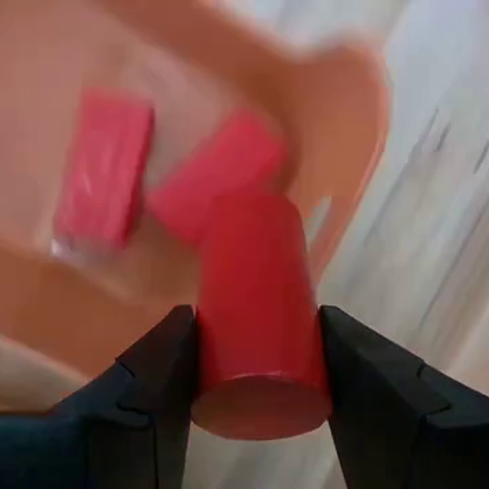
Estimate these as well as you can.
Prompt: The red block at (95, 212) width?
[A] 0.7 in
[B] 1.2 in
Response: [B]

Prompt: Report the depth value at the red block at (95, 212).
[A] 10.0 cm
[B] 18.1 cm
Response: [B]

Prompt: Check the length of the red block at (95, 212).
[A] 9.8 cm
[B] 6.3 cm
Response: [B]

